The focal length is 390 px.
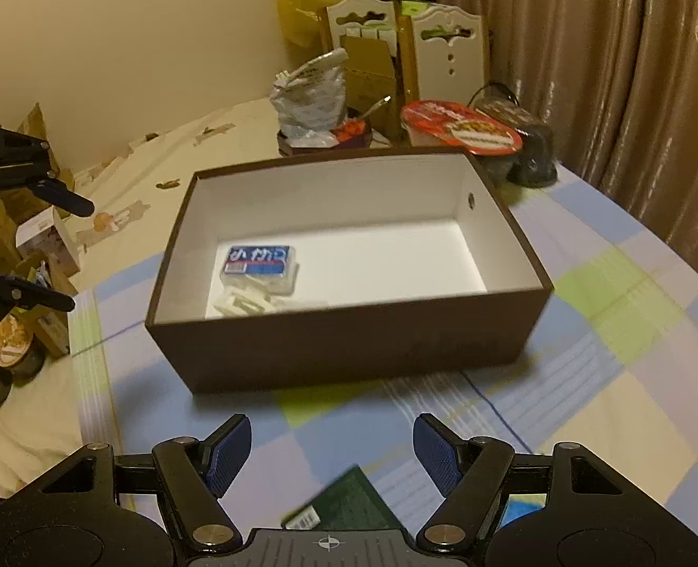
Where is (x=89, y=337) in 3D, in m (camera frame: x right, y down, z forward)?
(-0.326, 0.060, 0.421)

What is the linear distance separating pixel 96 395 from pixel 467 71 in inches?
53.35

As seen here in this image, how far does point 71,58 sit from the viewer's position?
109.5 cm

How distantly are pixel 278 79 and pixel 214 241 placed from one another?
0.884 metres

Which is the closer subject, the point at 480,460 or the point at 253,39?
the point at 480,460

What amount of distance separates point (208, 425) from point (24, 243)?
871mm

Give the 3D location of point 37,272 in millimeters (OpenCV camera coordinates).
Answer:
(-675, -46, 674)

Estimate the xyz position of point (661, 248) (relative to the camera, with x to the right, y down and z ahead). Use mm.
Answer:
(501, -73, 492)

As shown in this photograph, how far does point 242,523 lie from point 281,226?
0.367 meters

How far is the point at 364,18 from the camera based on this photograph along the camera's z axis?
134.2cm

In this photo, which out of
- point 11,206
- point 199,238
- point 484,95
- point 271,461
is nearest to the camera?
point 271,461

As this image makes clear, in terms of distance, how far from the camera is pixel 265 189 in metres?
0.479

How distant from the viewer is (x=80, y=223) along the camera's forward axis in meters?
1.123

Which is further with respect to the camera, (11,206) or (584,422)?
(11,206)

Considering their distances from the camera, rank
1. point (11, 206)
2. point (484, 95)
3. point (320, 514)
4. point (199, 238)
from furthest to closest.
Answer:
point (484, 95) > point (11, 206) > point (199, 238) > point (320, 514)

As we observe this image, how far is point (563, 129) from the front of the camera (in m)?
1.409

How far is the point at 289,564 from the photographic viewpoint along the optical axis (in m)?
0.044

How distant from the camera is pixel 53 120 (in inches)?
47.22

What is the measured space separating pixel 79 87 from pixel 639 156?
85.67 inches

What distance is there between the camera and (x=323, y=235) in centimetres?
52.2

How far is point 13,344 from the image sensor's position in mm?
667

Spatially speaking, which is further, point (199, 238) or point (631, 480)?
point (199, 238)

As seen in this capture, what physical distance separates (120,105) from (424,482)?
5.703 feet
